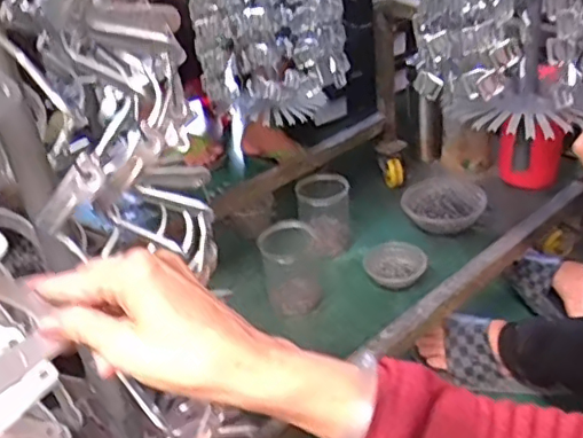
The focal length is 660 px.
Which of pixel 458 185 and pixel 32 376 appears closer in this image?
pixel 32 376

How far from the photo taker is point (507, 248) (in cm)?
100.3

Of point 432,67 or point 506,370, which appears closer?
point 432,67

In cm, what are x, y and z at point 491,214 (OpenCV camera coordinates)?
(43.3, -0.9, 140.5)

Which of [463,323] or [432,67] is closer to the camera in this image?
[432,67]

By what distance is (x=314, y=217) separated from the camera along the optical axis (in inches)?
50.93

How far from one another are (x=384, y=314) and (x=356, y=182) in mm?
397

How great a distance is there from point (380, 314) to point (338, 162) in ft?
1.383

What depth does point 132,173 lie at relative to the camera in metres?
0.400

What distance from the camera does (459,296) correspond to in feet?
3.092

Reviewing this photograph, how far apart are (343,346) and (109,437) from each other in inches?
23.74

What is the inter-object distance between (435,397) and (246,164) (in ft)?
4.528

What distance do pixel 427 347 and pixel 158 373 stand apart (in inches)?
29.53

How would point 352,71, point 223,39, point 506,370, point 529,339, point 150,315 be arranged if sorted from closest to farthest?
point 150,315 < point 529,339 < point 506,370 < point 223,39 < point 352,71

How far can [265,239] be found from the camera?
3.732 ft

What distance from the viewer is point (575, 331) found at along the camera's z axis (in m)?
0.704

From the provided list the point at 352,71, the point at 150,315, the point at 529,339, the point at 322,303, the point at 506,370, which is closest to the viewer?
the point at 150,315

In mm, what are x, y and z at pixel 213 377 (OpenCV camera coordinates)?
(-37, 76, 321)

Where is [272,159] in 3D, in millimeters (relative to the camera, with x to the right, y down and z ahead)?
(-47, -145, 1625)

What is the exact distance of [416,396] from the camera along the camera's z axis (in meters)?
0.325

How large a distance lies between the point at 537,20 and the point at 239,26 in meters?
0.488

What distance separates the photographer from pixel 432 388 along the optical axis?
1.097ft

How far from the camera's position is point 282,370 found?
1.053 feet
